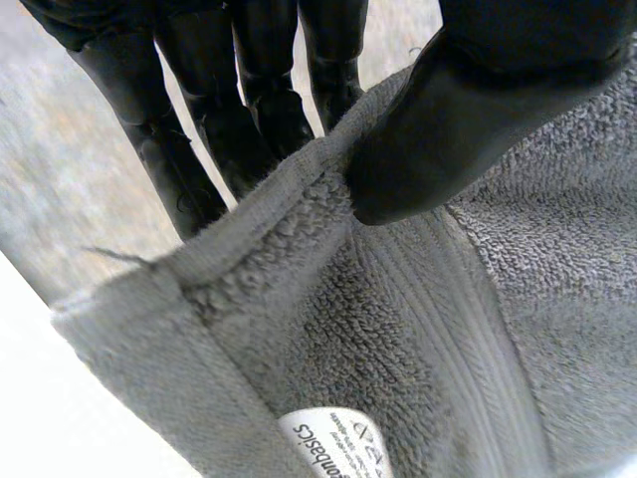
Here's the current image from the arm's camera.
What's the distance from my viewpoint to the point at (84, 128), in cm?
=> 56.8
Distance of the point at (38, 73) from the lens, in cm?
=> 54.1
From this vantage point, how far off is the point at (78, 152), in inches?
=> 22.5
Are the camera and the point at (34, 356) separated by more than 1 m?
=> no
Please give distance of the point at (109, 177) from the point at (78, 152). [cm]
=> 5.4
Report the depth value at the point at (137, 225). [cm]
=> 61.2
